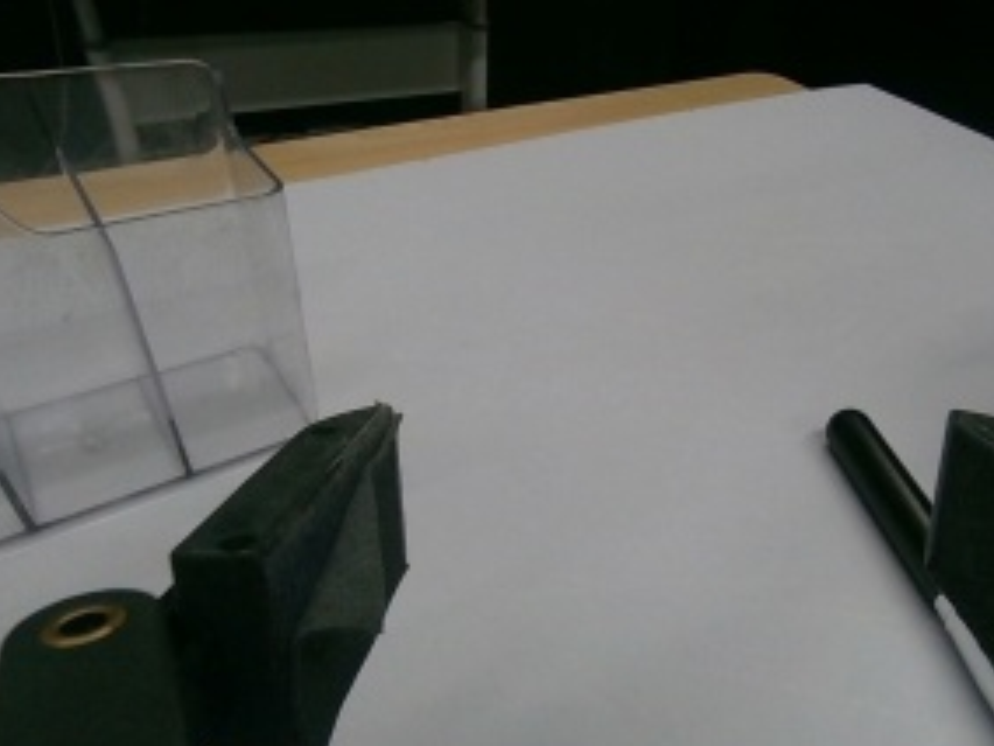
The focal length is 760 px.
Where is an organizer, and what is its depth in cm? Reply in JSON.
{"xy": [78, 348], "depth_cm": 18.5}
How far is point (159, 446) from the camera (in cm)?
21.5
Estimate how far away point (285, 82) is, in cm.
154.3
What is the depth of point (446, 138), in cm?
48.7
